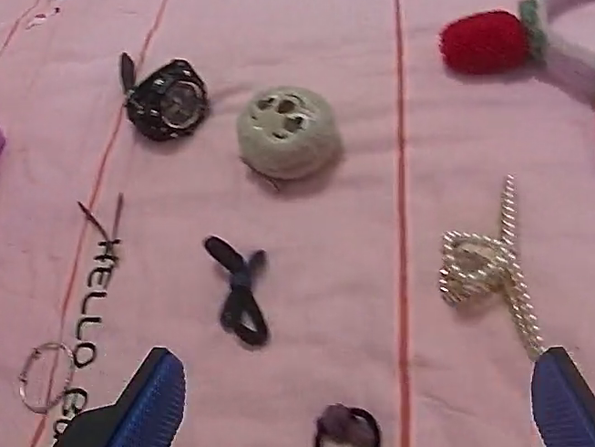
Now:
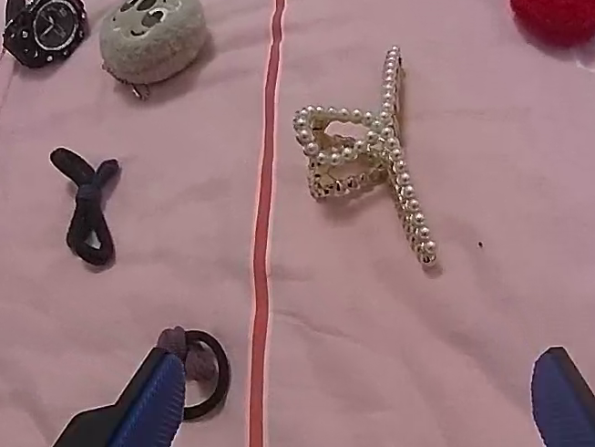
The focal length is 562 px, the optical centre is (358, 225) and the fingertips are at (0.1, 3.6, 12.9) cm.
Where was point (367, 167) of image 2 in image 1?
[490, 280]
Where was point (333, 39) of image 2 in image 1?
[452, 157]
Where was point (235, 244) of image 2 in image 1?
[379, 334]
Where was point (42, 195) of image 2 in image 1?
[186, 272]
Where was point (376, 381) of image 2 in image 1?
out of view
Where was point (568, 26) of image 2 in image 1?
out of view
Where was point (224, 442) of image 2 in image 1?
out of view
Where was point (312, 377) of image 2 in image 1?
[446, 444]
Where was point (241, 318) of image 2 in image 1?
[387, 397]
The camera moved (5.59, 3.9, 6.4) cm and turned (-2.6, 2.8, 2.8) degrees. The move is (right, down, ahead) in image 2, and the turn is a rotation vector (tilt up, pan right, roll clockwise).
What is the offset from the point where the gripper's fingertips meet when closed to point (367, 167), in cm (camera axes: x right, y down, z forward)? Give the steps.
In image 1: (490, 280)
Lens distortion: small
Corrected for the turn = (490, 280) rotated by (2.6, -2.8, -2.8) degrees = (463, 248)
Shift in x = 463 − 367 = 96 px
Pixels from centre = 463 − 358 = 105 px
Depth = (focal length × move right − pixels from centre × move ahead) / shift = (562 × 5.59 − 105 × 6.4) / 96 = (3141.58 − 672) / 96 = 2469.58 / 96 = 25.7 cm
Right of the camera = (x − centre x) × depth / focal length = (367 − 358) × 25.7 / 562 = 0.4 cm
Down from the camera = (y − centre y) × depth / focal length = (167 − 225) × 25.7 / 562 = -2.7 cm
From the fingertips = (right, down, depth) − fingertips = (0.4, -2.7, 25.7) − (0.1, 3.6, 12.9) = (0.3, -6.3, 12.8) cm
Between the fingers? no
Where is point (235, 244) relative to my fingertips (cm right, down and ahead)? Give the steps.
In image 1: (379, 334)
Lens distortion: small
Corrected for the turn = (379, 334) rotated by (2.6, -2.8, -2.8) degrees = (356, 307)
Shift in x = 356 − 235 = 121 px
Pixels from centre = 356 − 358 = -2 px
Depth = (focal length × move right − pixels from centre × move ahead) / shift = (562 × 5.59 − (-2) × 6.4) / 121 = (3141.58 − (-12.8)) / 121 = 3154.38 / 121 = 26.1 cm
Right of the camera = (x − centre x) × depth / focal length = (235 − 358) × 26.1 / 562 = -5.7 cm
Down from the camera = (y − centre y) × depth / focal length = (244 − 225) × 26.1 / 562 = 0.9 cm
From the fingertips = (right, down, depth) − fingertips = (-5.7, 0.9, 26.1) − (0.1, 3.6, 12.9) = (-5.8, -2.7, 13.2) cm
Between the fingers? no
